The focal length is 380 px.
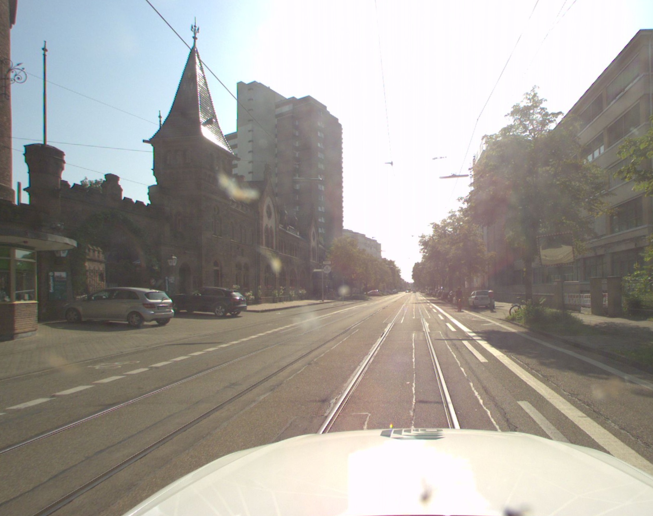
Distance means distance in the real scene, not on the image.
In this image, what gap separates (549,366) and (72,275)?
2136 centimetres

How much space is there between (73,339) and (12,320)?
1531mm

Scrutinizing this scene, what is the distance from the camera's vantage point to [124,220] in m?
23.6

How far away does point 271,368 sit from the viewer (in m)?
7.84

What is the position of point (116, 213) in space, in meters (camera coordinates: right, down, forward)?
(-10.59, -2.19, 23.03)

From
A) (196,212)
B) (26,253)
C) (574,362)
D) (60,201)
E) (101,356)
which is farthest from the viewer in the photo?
(196,212)

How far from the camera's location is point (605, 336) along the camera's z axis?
9.85m

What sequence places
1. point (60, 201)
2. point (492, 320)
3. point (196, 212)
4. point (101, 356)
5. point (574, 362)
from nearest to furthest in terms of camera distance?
point (574, 362) → point (101, 356) → point (492, 320) → point (60, 201) → point (196, 212)

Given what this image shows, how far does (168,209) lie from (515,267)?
56.7 metres

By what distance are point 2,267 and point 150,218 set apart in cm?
1199

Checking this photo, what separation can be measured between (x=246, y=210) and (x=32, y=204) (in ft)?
56.9

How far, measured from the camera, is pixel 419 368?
7.03 meters

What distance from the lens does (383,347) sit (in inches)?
391

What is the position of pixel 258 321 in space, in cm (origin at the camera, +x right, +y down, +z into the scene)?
(-339, 336, 2130)

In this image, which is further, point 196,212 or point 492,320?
point 196,212

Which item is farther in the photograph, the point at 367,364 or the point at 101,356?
the point at 101,356

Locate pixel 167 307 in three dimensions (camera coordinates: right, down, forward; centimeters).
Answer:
(-674, 225, 1863)

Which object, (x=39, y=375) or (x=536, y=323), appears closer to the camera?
(x=39, y=375)

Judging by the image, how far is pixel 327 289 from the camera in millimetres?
53669

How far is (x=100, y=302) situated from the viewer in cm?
1818

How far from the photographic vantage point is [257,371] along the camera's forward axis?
24.8 ft

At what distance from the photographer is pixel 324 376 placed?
6.89 metres

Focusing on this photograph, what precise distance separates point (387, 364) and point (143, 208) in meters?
21.3
